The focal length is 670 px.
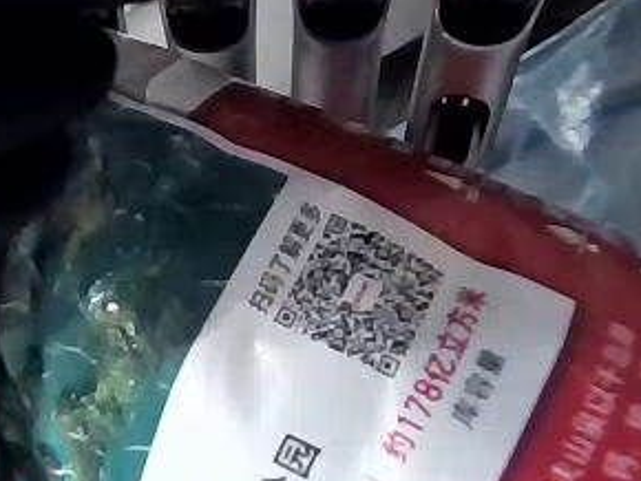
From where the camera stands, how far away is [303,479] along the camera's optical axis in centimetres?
6.6

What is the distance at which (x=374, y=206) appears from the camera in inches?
3.07

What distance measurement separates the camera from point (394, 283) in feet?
0.240

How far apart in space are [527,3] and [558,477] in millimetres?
65

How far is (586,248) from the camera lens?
81 mm

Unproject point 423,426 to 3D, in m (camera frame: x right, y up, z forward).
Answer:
(0.010, -0.019, 0.067)

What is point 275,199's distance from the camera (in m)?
0.076

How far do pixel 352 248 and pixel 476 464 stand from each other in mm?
25

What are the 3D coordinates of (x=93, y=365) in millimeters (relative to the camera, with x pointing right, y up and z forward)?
(-26, -14, 73)

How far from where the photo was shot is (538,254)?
0.078 metres

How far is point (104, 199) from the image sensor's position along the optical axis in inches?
3.00

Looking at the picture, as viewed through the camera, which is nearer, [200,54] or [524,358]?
[524,358]

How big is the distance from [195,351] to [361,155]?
0.032 meters

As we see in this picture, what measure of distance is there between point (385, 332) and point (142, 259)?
2.8 cm

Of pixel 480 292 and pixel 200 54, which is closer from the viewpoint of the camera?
pixel 480 292

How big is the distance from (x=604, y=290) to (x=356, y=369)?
1.15 inches

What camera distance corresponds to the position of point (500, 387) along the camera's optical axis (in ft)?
0.226

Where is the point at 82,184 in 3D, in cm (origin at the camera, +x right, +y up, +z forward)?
(-2.8, 0.7, 7.7)

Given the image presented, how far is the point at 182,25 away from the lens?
0.134m

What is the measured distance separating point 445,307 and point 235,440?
0.086 feet
